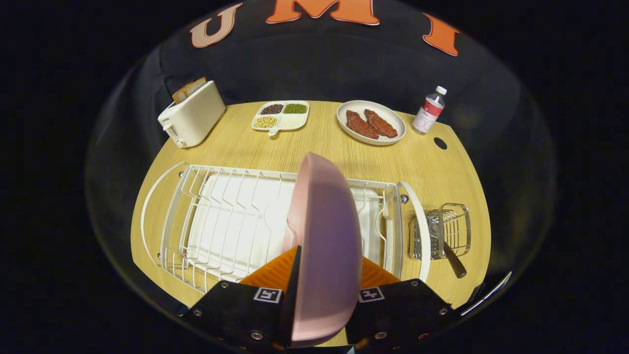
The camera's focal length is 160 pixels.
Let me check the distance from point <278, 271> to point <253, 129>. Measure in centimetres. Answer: 39.1
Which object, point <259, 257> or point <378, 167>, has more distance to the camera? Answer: point <378, 167>
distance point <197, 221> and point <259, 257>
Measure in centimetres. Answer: 15.3
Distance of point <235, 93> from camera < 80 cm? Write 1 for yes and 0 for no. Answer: 1
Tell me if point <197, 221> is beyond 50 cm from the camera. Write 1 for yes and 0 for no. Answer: 0
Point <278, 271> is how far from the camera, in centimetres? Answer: 9.4
